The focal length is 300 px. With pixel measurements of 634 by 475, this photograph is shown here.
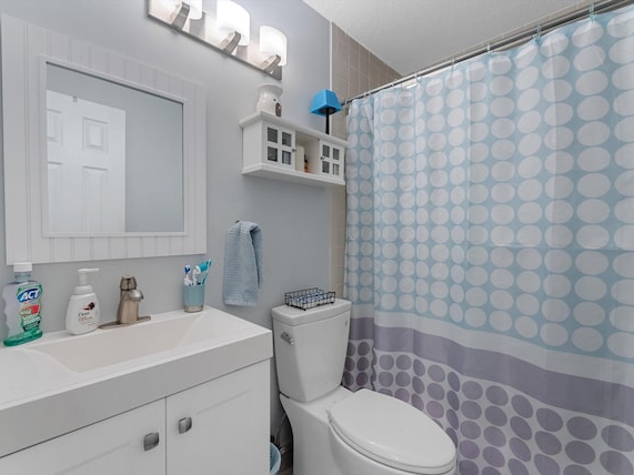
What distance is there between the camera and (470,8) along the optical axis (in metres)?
1.57

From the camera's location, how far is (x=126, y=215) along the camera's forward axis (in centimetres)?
98

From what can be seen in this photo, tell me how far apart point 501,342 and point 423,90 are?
1.14 meters

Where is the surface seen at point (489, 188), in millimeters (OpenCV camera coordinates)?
(694, -200, 1234)

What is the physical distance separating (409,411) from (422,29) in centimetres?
195

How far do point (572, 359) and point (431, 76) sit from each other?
1262mm

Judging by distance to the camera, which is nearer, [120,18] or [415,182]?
[120,18]

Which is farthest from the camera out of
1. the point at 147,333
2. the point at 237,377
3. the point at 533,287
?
the point at 533,287

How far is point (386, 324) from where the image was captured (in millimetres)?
1515

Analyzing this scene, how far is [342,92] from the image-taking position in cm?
174

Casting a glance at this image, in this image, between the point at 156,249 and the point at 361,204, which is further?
the point at 361,204

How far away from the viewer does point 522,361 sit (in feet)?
3.84

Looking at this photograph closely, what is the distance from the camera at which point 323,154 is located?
1.46 m

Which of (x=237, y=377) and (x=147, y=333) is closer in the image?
(x=237, y=377)

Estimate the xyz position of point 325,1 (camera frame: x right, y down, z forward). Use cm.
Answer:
(4, -119, 151)

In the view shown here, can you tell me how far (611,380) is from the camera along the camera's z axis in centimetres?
102

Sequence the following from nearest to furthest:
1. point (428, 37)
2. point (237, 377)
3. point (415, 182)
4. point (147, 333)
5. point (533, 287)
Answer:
point (237, 377)
point (147, 333)
point (533, 287)
point (415, 182)
point (428, 37)

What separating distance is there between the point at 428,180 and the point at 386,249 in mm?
378

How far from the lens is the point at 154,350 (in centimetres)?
95

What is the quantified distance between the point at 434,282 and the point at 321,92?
106cm

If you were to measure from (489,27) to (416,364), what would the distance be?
1.88 meters

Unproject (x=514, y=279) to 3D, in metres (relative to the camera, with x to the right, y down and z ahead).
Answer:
(0.76, 0.16, 1.19)

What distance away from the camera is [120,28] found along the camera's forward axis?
37.5 inches
